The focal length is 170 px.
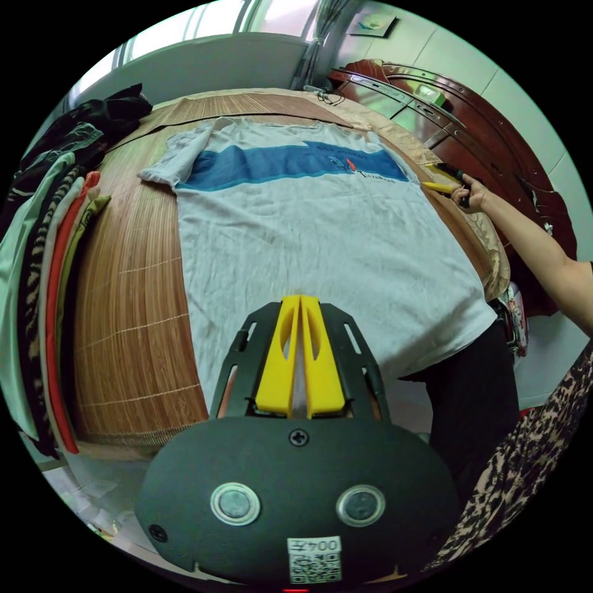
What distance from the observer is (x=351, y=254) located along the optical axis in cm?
26.3

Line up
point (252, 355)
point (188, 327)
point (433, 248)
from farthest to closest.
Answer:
1. point (433, 248)
2. point (188, 327)
3. point (252, 355)

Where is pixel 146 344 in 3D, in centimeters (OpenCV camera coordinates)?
(-18.4, 5.2, 15.6)

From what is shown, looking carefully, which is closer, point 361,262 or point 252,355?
point 252,355

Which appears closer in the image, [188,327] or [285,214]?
[188,327]

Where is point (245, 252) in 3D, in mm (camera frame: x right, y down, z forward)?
(-73, -65, 222)

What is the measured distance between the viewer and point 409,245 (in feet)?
1.015

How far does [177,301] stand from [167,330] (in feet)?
0.128

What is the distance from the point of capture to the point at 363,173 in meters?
0.388

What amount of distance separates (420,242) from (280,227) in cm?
31.3

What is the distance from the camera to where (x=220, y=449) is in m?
0.040

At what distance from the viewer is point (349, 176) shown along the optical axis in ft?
1.152

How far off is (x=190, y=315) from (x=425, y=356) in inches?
16.78

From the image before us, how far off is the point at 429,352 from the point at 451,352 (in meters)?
0.094

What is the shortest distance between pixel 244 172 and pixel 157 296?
284mm

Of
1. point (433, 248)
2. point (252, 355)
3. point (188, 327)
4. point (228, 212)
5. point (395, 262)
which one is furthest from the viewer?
point (433, 248)

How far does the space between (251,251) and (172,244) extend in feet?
0.410

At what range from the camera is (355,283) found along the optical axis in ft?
0.803

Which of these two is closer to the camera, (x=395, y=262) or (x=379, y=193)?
(x=395, y=262)

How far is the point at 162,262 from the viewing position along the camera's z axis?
0.644ft

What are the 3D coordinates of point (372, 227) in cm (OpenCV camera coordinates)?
(14.0, -14.2, 30.0)

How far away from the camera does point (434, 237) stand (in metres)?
0.356

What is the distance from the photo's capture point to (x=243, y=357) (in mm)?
77
